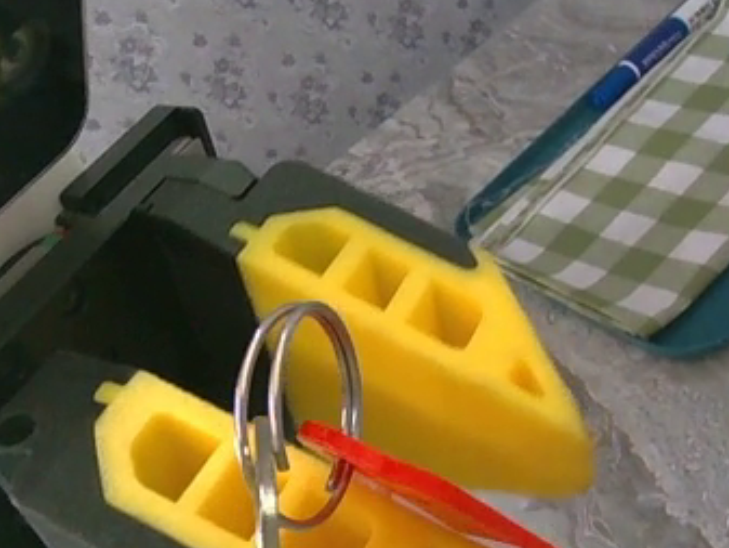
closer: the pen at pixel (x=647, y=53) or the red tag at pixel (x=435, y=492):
the red tag
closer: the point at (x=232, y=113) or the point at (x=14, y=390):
the point at (x=14, y=390)
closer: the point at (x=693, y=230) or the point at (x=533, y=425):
the point at (x=533, y=425)
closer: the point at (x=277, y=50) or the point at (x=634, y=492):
the point at (x=634, y=492)
